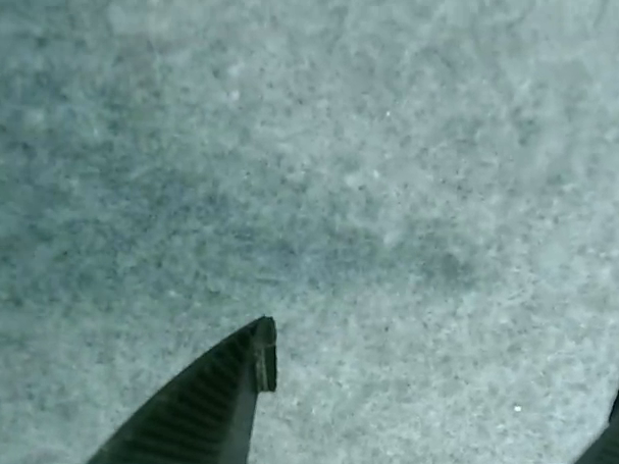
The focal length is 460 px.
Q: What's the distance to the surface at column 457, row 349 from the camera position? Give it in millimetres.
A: about 144 millimetres
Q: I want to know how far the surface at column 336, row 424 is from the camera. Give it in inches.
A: about 6 inches
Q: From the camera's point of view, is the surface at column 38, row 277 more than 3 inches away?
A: yes
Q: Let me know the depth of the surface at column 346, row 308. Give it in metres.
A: about 0.14 metres
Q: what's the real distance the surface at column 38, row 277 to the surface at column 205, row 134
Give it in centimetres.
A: about 6 centimetres
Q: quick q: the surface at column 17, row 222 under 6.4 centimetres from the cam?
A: no
